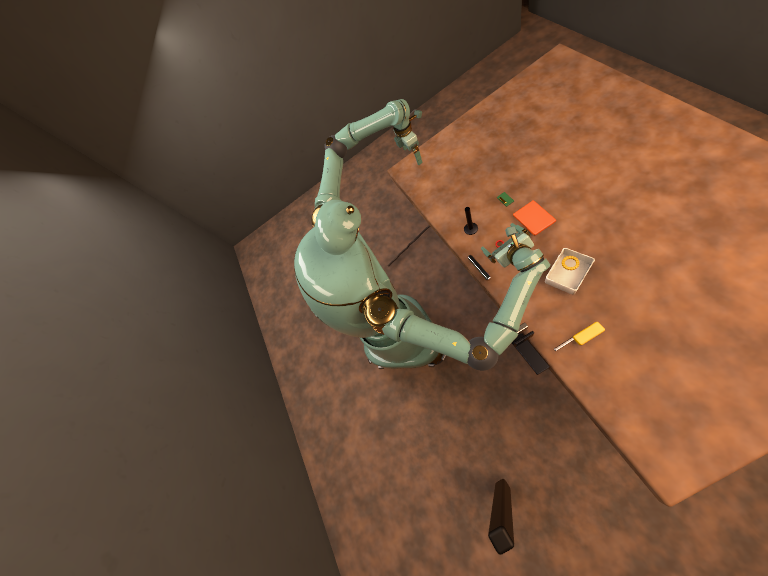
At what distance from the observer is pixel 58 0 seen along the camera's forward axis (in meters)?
1.473

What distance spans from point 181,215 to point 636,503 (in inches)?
135.75

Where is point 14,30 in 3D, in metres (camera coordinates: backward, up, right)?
(-1.479, 1.249, -1.792)

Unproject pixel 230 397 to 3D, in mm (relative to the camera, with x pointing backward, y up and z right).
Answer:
(-1790, -643, -901)

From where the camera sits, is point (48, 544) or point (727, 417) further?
point (48, 544)

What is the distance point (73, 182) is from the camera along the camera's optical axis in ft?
5.705

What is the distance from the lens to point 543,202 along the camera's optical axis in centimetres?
117.8

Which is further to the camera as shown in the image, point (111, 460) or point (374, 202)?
point (374, 202)

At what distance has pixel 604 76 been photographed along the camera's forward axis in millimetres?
1284

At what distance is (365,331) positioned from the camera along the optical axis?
1124mm

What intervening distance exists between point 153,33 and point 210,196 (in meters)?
1.081

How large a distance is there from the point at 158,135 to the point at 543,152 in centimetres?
237.4

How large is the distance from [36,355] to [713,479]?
212.1 cm

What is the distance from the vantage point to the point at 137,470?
3.802 ft

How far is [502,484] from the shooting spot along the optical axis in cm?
146.6

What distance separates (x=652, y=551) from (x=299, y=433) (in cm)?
191.3

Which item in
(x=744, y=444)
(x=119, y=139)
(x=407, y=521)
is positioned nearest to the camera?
(x=744, y=444)

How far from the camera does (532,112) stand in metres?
1.345

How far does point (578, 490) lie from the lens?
1.485 meters

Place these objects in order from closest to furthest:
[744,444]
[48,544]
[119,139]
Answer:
[744,444]
[48,544]
[119,139]

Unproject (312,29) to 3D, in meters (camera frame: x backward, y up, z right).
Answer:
(-2.019, 1.712, -0.474)

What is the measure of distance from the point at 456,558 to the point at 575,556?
553 mm

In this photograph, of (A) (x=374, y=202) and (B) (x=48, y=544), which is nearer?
(B) (x=48, y=544)
